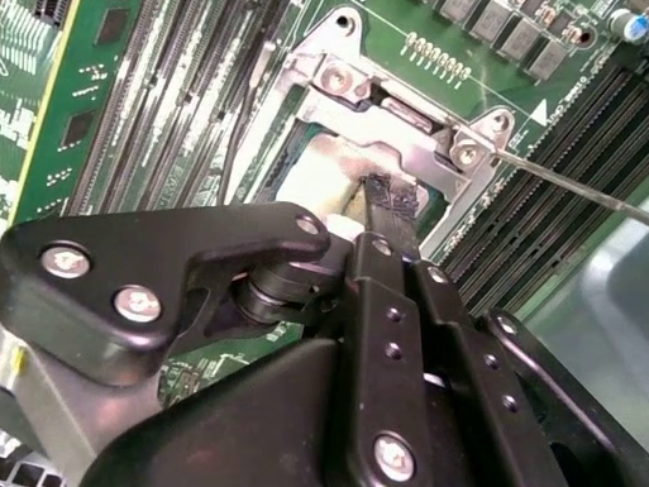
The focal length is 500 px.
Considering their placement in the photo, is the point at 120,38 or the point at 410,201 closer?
the point at 120,38

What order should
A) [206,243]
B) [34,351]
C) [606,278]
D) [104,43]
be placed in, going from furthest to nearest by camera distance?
[606,278] > [104,43] > [206,243] > [34,351]

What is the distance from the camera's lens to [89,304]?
0.218 ft

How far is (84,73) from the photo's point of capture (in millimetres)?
123

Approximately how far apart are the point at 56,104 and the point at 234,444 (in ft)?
0.32

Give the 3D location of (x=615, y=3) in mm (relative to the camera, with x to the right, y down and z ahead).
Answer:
(81, -67, 136)

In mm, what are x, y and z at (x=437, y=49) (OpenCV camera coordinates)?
(32, -55, 142)

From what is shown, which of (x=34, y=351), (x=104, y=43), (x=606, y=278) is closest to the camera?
(x=34, y=351)

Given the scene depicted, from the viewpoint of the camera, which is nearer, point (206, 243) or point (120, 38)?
point (206, 243)

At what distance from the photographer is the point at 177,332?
2.85 inches

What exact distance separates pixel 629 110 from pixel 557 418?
10.2 cm

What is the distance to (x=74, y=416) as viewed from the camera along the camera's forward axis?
6.4 cm

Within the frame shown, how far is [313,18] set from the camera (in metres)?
0.14

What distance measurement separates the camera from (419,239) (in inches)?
6.82

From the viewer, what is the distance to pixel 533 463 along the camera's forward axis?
0.07 metres

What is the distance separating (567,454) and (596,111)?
104 mm

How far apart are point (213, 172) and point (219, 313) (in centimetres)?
6.6

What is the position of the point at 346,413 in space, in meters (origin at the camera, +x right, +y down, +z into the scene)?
(0.003, 0.023, 0.068)

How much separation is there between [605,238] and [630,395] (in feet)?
0.19

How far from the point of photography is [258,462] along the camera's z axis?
0.06 meters

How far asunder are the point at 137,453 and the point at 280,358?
0.03 metres

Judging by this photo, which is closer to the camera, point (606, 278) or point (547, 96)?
point (547, 96)

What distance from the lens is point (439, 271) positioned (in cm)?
12.8
